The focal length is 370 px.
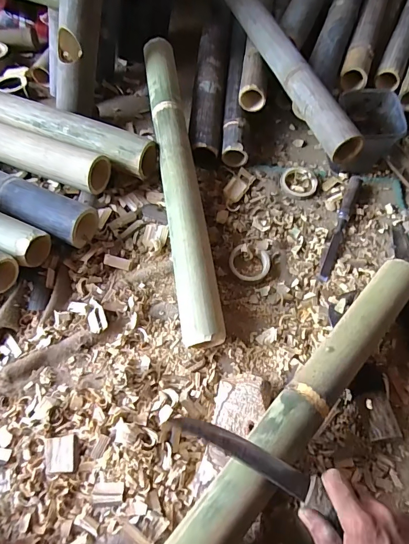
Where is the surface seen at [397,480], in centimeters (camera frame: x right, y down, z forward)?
(26.8, 29.0, 51.3)

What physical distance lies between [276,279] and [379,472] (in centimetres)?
32.1

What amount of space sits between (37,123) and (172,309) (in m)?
0.453

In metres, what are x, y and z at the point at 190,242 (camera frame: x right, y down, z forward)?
(-0.023, -0.048, 0.597)

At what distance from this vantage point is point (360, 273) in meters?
0.658

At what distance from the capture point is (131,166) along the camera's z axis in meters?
0.686

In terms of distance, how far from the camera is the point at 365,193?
0.741 m

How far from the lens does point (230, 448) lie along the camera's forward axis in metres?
0.406

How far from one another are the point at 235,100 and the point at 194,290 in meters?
0.447

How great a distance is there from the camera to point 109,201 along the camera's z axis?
0.719 m

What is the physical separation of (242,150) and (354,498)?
1.935ft

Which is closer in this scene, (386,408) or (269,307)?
(386,408)

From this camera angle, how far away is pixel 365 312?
546mm

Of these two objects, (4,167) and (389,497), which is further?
(4,167)

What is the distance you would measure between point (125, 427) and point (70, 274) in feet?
0.903

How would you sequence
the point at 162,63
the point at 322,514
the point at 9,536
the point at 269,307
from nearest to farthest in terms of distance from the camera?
the point at 322,514 → the point at 9,536 → the point at 269,307 → the point at 162,63

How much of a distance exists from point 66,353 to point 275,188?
489 mm

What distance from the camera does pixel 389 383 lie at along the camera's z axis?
572 millimetres

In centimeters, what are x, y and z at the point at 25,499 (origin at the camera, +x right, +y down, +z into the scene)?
(-23.7, 30.3, 48.9)

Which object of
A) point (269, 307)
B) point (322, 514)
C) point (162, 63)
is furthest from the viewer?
point (162, 63)

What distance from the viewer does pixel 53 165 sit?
662 millimetres

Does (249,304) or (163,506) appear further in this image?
(249,304)

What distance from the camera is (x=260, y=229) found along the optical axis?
68.7cm
